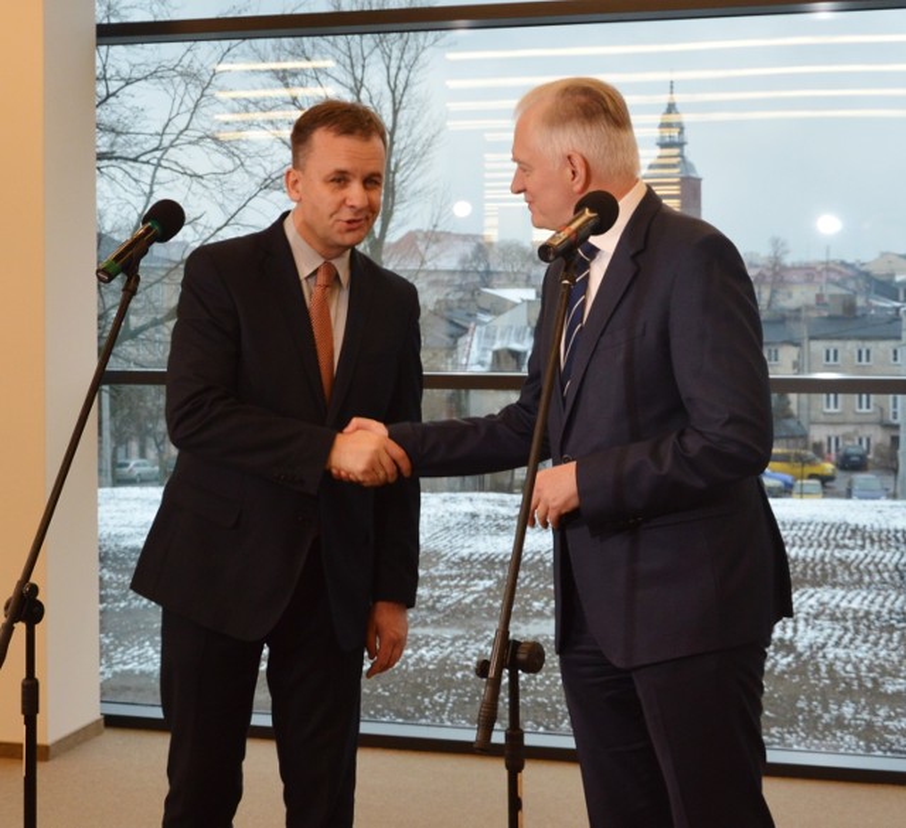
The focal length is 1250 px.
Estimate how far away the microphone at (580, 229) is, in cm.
200.8
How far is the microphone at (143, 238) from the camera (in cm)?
250.6
